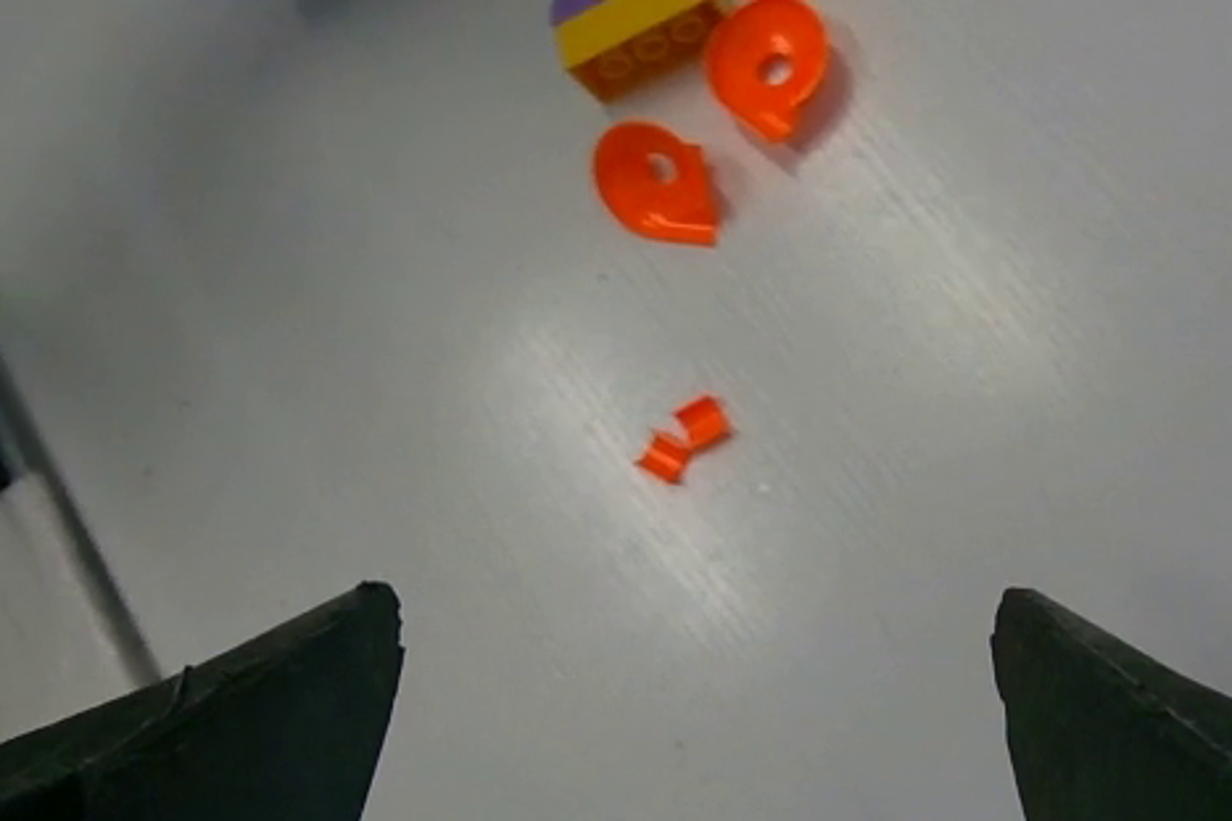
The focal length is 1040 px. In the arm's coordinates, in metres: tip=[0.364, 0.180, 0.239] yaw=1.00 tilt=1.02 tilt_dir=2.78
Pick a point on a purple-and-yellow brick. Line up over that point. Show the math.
Purple-and-yellow brick: pixel (637, 11)
Spot straight below the gripper: (930, 598)
Offset right in the image ≈ -0.098 m
Offset up in the image ≈ 0.216 m
Image right, in the arm's axes = (cos(yaw), sin(yaw)) = (cos(1.00), sin(1.00)) = (0.540, 0.841)
Image up, in the arm's axes = (-sin(yaw), cos(yaw)) = (-0.841, 0.540)
Move = offset right × image right + offset up × image up = -0.098 × (0.540, 0.841) + 0.216 × (-0.841, 0.540) = (-0.235, 0.034) m
Target = tip + move = (0.364, 0.180) + (-0.235, 0.034) = (0.129, 0.214) m
Distance to move = √((-0.235)² + 0.034²) = 0.237 m
Lined up to begin with (within 0.02 m)? 0.237 ≥ 0.02, so no
